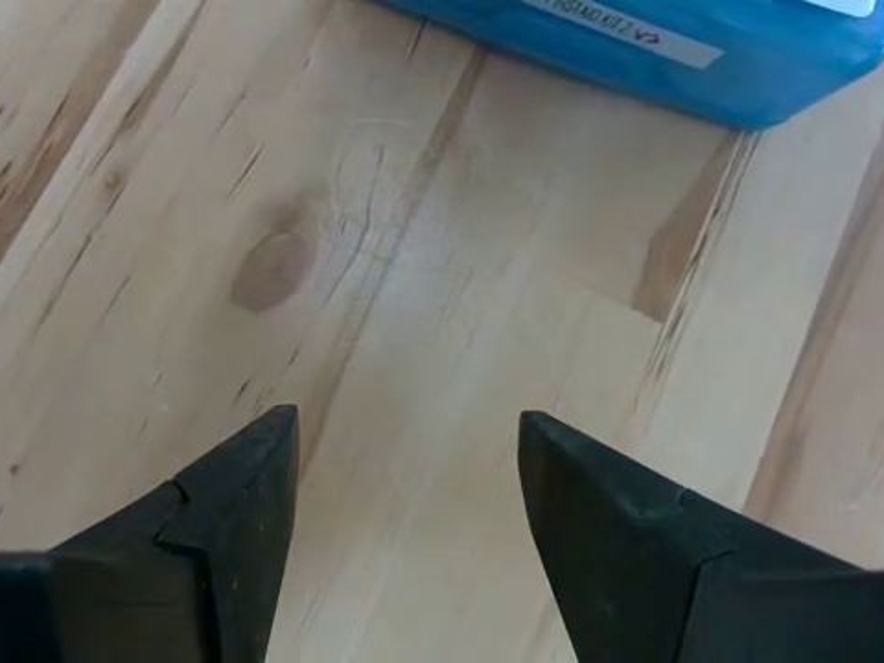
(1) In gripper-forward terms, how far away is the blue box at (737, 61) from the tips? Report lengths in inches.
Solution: 3.1 in
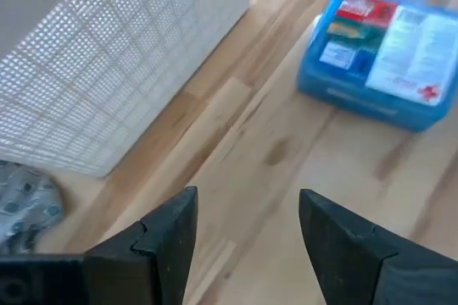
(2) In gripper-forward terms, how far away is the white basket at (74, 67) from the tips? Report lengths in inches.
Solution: 4.9 in
